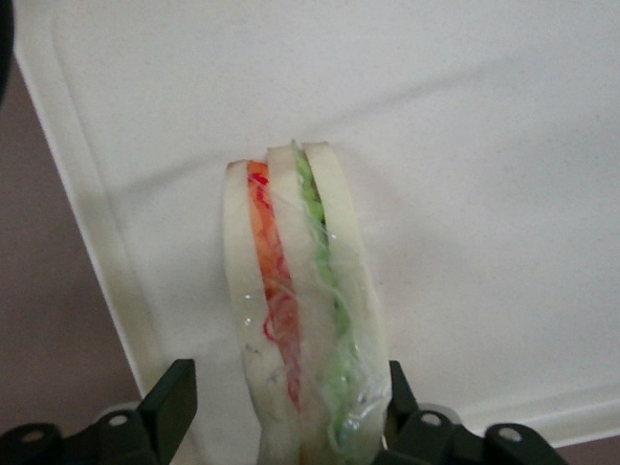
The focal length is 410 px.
further back: the spot at pixel [68, 261] or the spot at pixel [401, 410]: The spot at pixel [68, 261].
the spot at pixel [329, 205] ↔ the spot at pixel [401, 410] distance: 0.070 metres.
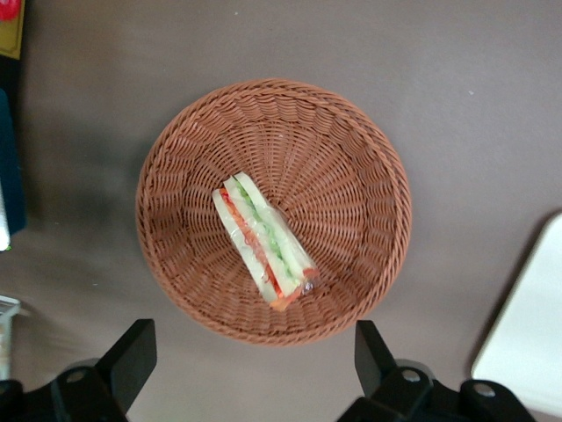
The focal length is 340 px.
further back: the spot at pixel [175, 65] or the tray at pixel [528, 343]: The tray at pixel [528, 343].
the sandwich at pixel [265, 244] ↔ the basket at pixel [325, 176] distance: 0.113 metres.
